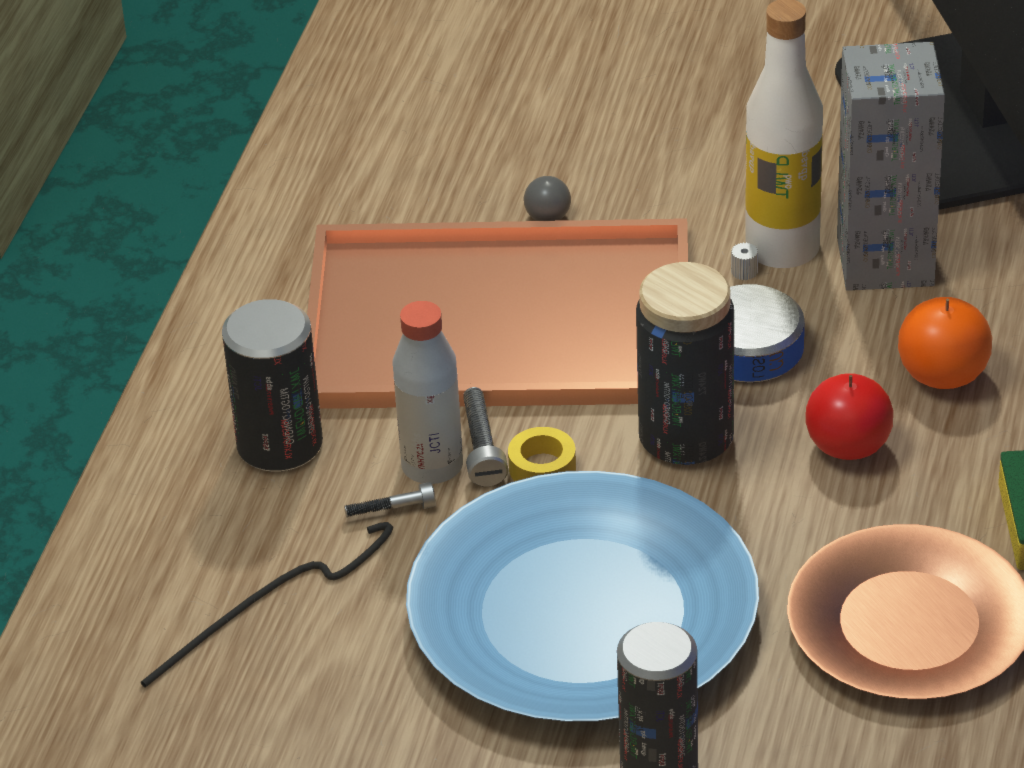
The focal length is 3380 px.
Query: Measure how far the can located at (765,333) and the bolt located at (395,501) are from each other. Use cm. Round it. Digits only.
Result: 32
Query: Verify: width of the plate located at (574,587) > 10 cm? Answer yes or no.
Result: Yes.
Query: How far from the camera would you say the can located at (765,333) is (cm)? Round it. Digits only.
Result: 261
